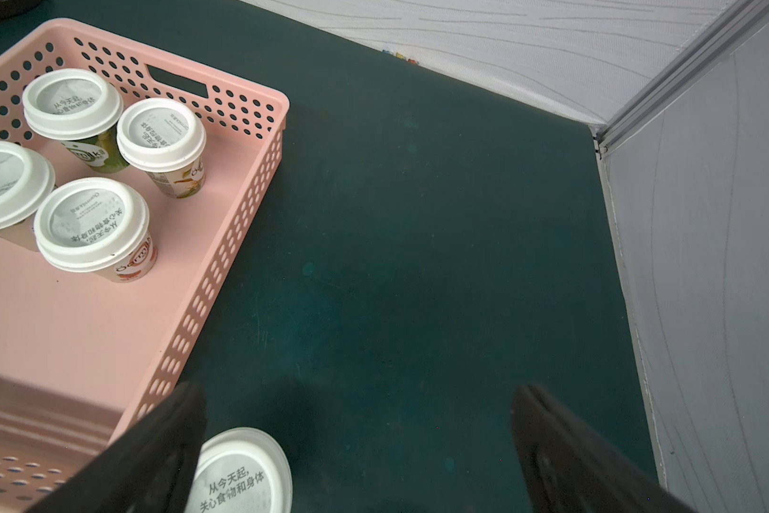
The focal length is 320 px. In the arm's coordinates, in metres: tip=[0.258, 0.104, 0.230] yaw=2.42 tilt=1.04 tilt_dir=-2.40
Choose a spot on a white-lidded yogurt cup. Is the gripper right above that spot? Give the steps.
White-lidded yogurt cup: pixel (92, 220)
Going straight down, the gripper lands at: (305, 427)
Gap right in the picture ≈ -0.185 m
Gap up in the picture ≈ 0.128 m
Picture right, in the arm's axes = (cos(yaw), sin(yaw)) = (cos(2.42), sin(2.42)) = (-0.751, 0.661)
Picture up, in the arm's axes = (-sin(yaw), cos(yaw)) = (-0.661, -0.751)
Move = gap right · picture right + gap up · picture up = -0.185 · (-0.751, 0.661) + 0.128 · (-0.661, -0.751) = (0.054, -0.218) m
Goal = tip + move = (0.258, 0.104) + (0.054, -0.218) = (0.312, -0.114) m
Distance to move = √(0.054² + (-0.218)²) = 0.225 m
Lined up (within 0.02 m)? 0.225 ≥ 0.02, so no
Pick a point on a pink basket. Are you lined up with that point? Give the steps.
Pink basket: pixel (35, 355)
Going straight down, the gripper lands at: (305, 427)
Gap right in the picture ≈ -0.227 m
Gap up in the picture ≈ 0.045 m
Picture right, in the arm's axes = (cos(yaw), sin(yaw)) = (cos(2.42), sin(2.42)) = (-0.751, 0.661)
Picture up, in the arm's axes = (-sin(yaw), cos(yaw)) = (-0.661, -0.751)
Move = gap right · picture right + gap up · picture up = -0.227 · (-0.751, 0.661) + 0.045 · (-0.661, -0.751) = (0.141, -0.184) m
Goal = tip + move = (0.258, 0.104) + (0.141, -0.184) = (0.399, -0.080) m
Distance to move = √(0.141² + (-0.184)²) = 0.232 m
Lined up (within 0.02 m)? 0.232 ≥ 0.02, so no
